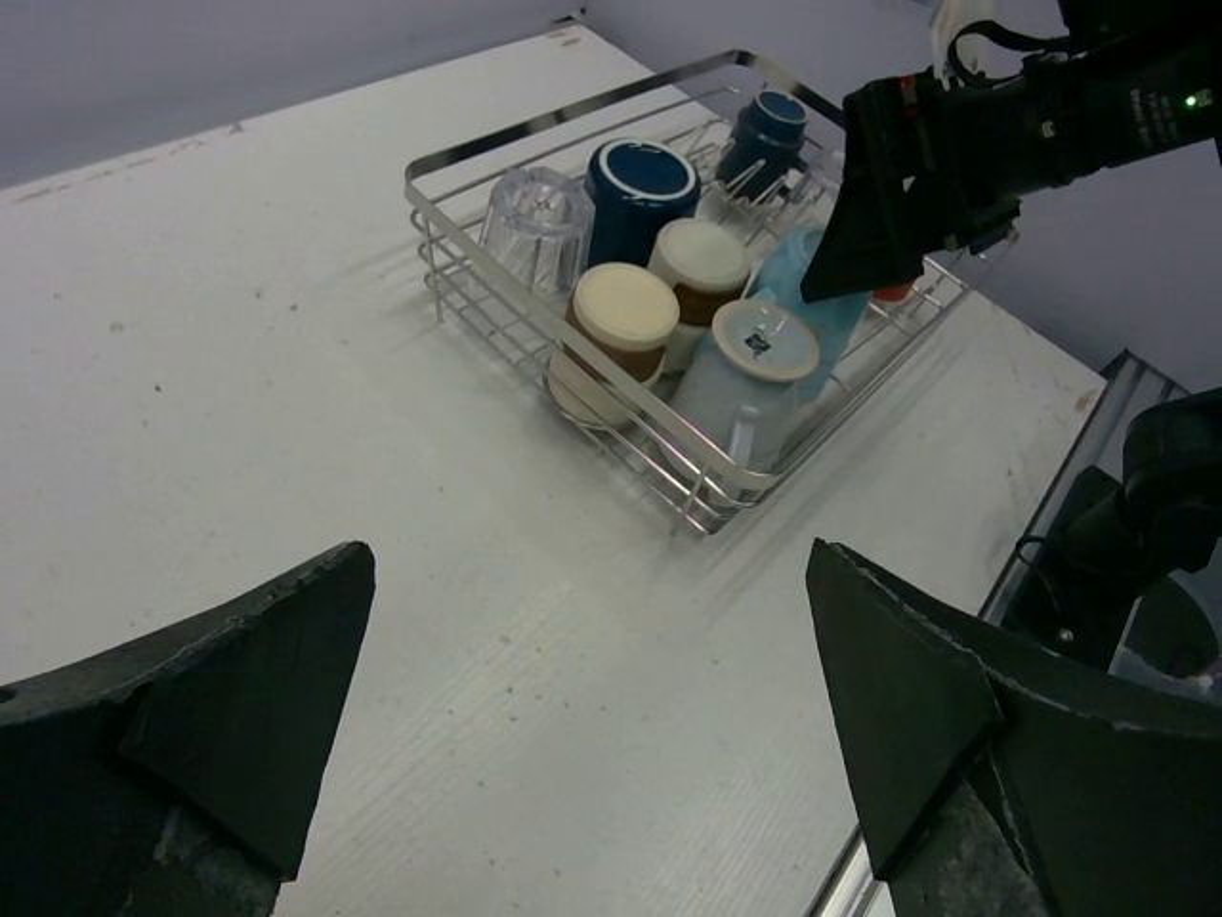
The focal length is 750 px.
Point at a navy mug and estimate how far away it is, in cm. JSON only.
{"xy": [770, 128], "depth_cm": 63.5}
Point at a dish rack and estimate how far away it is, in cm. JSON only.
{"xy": [673, 106], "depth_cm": 79.9}
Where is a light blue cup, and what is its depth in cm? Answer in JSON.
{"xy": [833, 319], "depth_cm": 47.3}
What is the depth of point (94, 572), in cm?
38.9
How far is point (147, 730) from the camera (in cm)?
8.1
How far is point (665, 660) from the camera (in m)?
0.440
